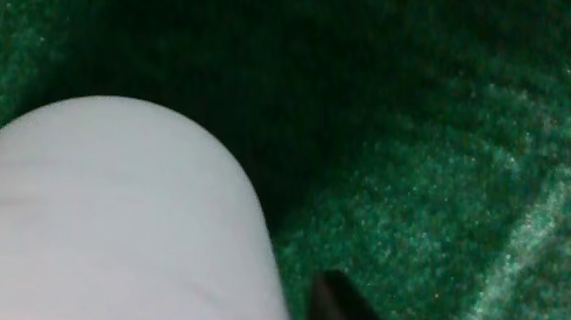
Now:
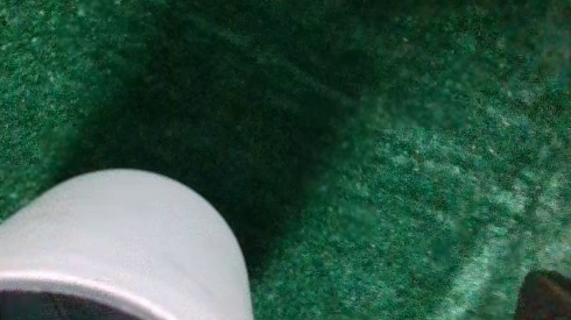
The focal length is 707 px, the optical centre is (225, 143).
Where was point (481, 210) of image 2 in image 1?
[550, 146]
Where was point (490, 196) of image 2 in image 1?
[561, 129]
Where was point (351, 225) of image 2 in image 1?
[389, 164]
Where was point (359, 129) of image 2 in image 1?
[404, 43]
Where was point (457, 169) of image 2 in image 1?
[524, 95]
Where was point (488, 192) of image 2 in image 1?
[560, 124]
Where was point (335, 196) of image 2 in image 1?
[370, 128]
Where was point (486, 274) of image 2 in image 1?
[550, 224]
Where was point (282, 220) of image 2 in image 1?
[303, 157]
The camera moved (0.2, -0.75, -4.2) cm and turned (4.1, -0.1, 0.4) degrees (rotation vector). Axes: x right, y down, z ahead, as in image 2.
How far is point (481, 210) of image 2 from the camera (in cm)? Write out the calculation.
In image 1: (550, 146)
Lens distortion: small
Without the rotation = (550, 146) rotated by (-4.1, 0.1, -0.4) degrees = (553, 194)
Disparity in x = 553 - 481 = 72 px
Pixels from centre = 553 - 225 = 328 px
Depth = (focal length * move right - pixels from centre * move ahead) / disparity = (707 * 0.2 - 328 * (-4.2)) / 72 = (141.4 - (-1377.6)) / 72 = 1519 / 72 = 21.1 cm
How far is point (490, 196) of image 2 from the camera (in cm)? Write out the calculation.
In image 1: (561, 129)
Lens distortion: small
Without the rotation = (561, 129) rotated by (-4.1, 0.1, -0.4) degrees = (563, 177)
Disparity in x = 563 - 490 = 73 px
Pixels from centre = 563 - 225 = 338 px
Depth = (focal length * move right - pixels from centre * move ahead) / disparity = (707 * 0.2 - 338 * (-4.2)) / 73 = (141.4 - (-1419.6)) / 73 = 1561 / 73 = 21.4 cm
